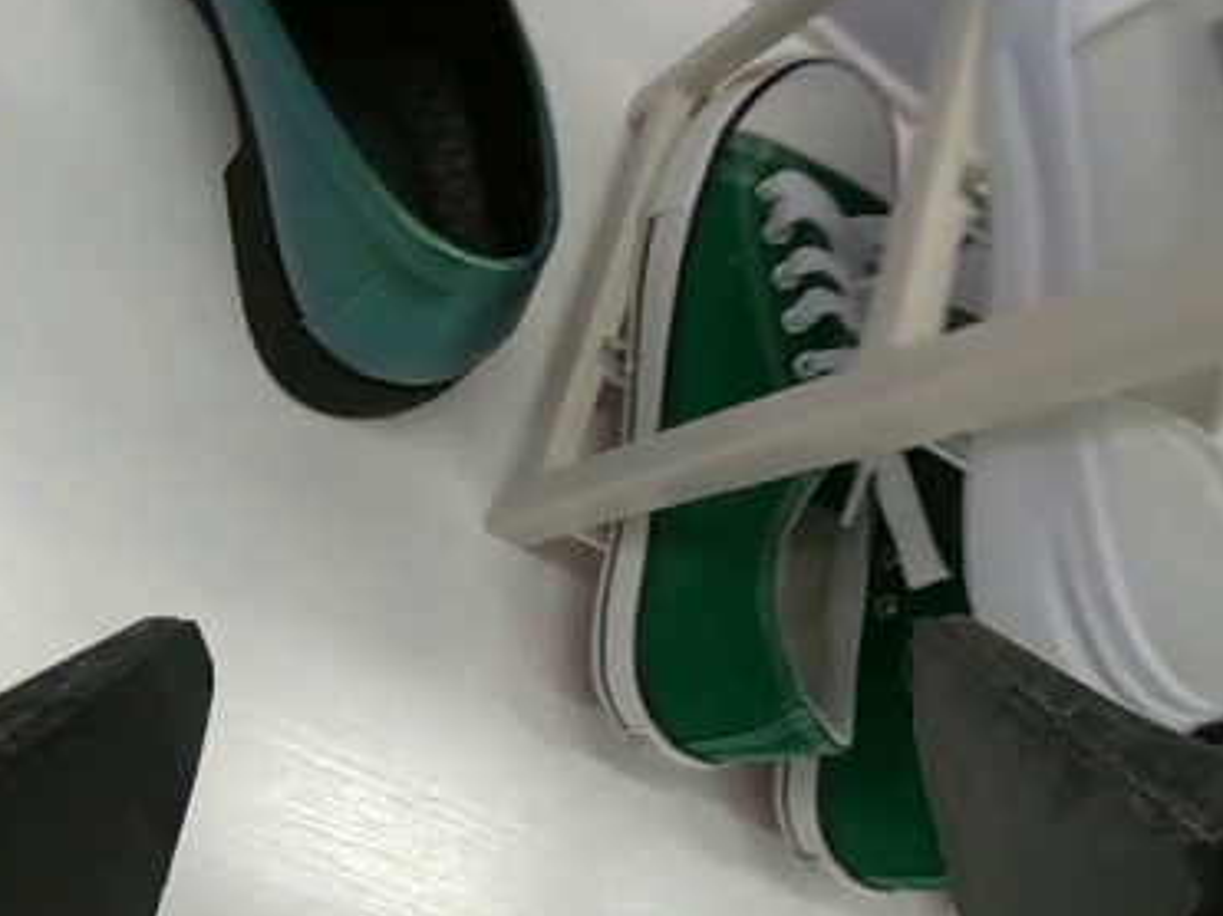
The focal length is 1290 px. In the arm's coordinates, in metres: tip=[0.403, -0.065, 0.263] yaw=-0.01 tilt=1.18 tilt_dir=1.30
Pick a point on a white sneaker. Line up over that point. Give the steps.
White sneaker: at (1194, 545)
Where the gripper would land: (107, 728)
Error right in the picture ≈ 0.138 m
Error up in the picture ≈ 0.025 m
Picture right, in the arm's axes = (cos(yaw), sin(yaw)) = (cos(-0.01), sin(-0.01)) = (1.000, -0.010)
Picture up, in the arm's axes = (-sin(yaw), cos(yaw)) = (0.010, 1.000)
Move = error right · picture right + error up · picture up = 0.138 · (1.000, -0.010) + 0.025 · (0.010, 1.000) = (0.138, 0.024) m
Goal = tip + move = (0.403, -0.065) + (0.138, 0.024) = (0.541, -0.041) m
Length of the move = √(0.138² + 0.024²) = 0.140 m
Lined up to begin with (within 0.02 m)? 0.140 ≥ 0.02, so no
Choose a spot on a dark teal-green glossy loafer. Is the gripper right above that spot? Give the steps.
Dark teal-green glossy loafer: at (433, 176)
Where the gripper would land: (107, 728)
Error right in the picture ≈ 0.065 m
Error up in the picture ≈ 0.157 m
Picture right, in the arm's axes = (cos(yaw), sin(yaw)) = (cos(-0.01), sin(-0.01)) = (1.000, -0.010)
Picture up, in the arm's axes = (-sin(yaw), cos(yaw)) = (0.010, 1.000)
Move = error right · picture right + error up · picture up = 0.065 · (1.000, -0.010) + 0.157 · (0.010, 1.000) = (0.067, 0.156) m
Goal = tip + move = (0.403, -0.065) + (0.067, 0.156) = (0.470, 0.091) m
Length of the move = √(0.067² + 0.156²) = 0.170 m
Lined up (within 0.02 m)? 0.170 ≥ 0.02, so no
